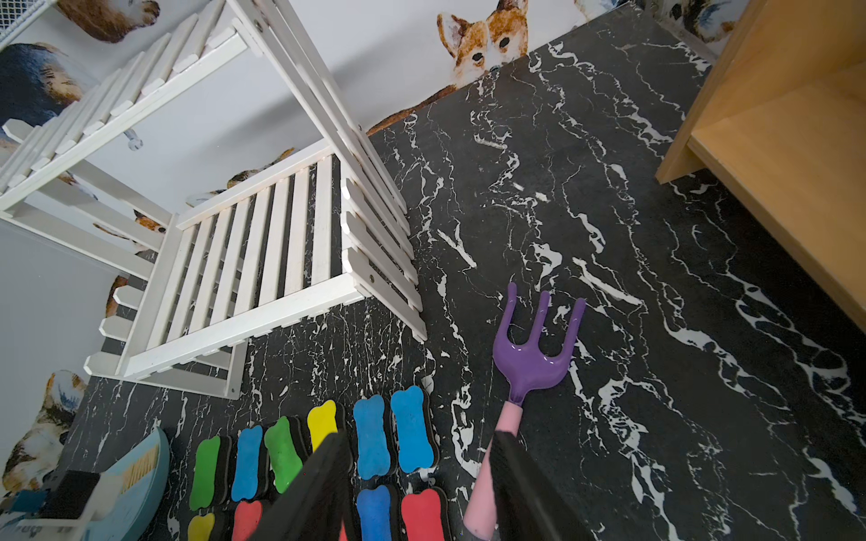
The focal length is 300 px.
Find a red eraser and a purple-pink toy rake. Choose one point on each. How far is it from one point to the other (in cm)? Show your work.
Red eraser: pixel (422, 508), depth ≈ 26.8 cm
Purple-pink toy rake: pixel (533, 370), depth ≈ 28.9 cm
Offset across the image ≈ 15.1 cm
Depth offset = 28.9 − 26.8 = 2.1 cm
Straight-line distance = √(offset across the image² + depth offset²) = √(15.1² + 2.1²) = 15.2 cm
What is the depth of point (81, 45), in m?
0.44
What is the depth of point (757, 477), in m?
0.22
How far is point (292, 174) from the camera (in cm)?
38.1
